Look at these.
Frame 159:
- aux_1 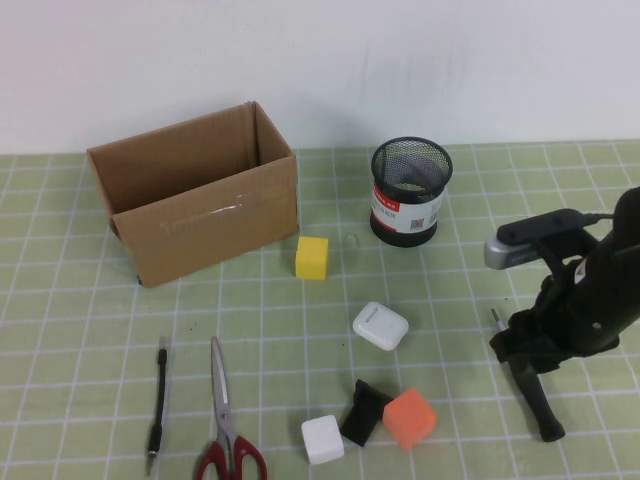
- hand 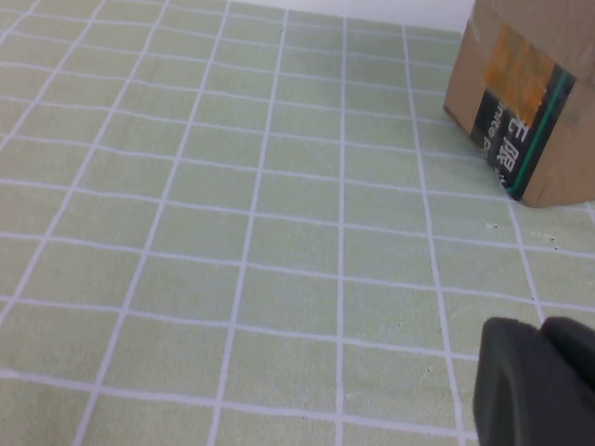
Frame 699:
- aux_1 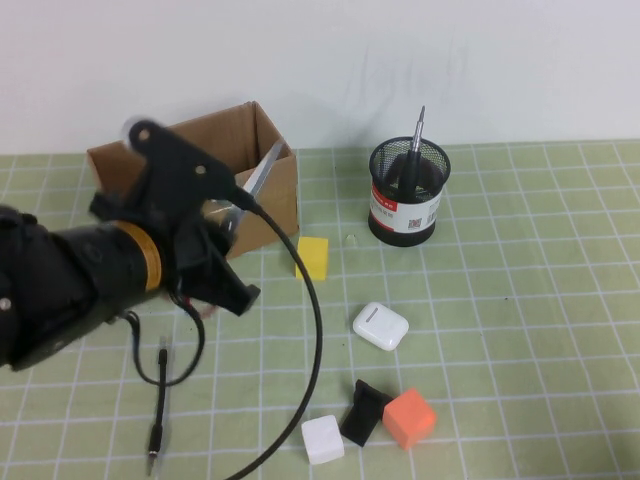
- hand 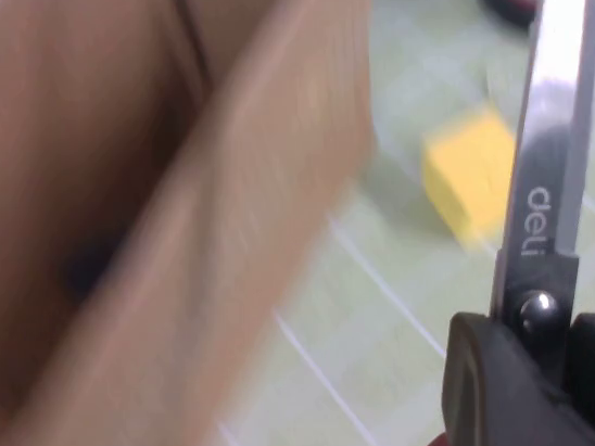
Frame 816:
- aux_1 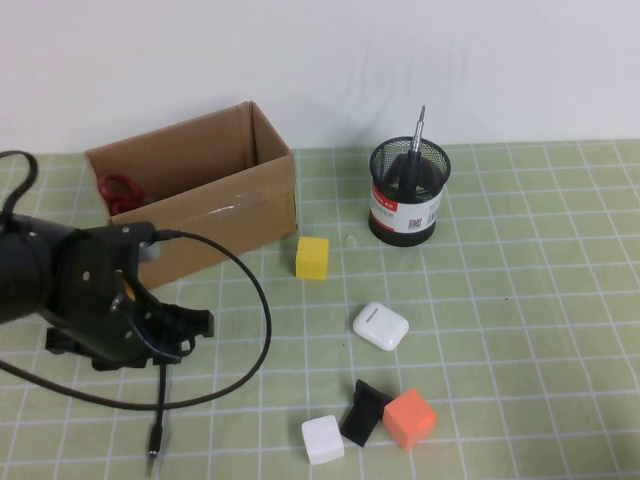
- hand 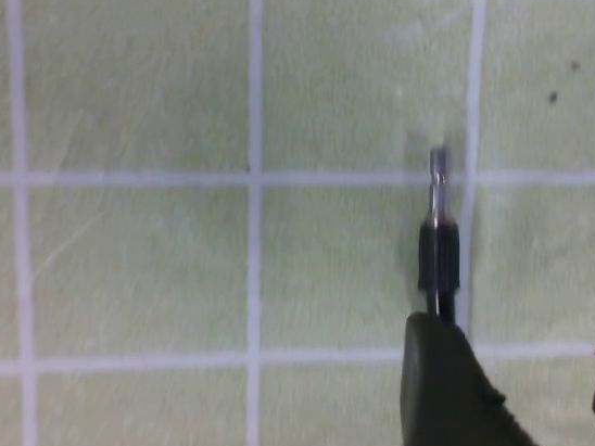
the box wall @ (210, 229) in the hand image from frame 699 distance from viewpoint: 0.212 m
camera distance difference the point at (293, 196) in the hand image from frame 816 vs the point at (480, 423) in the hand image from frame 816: 0.076 m
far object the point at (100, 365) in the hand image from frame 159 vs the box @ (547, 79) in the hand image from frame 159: the box @ (547, 79) in the hand image from frame 159
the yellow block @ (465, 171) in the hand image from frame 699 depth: 0.297 m
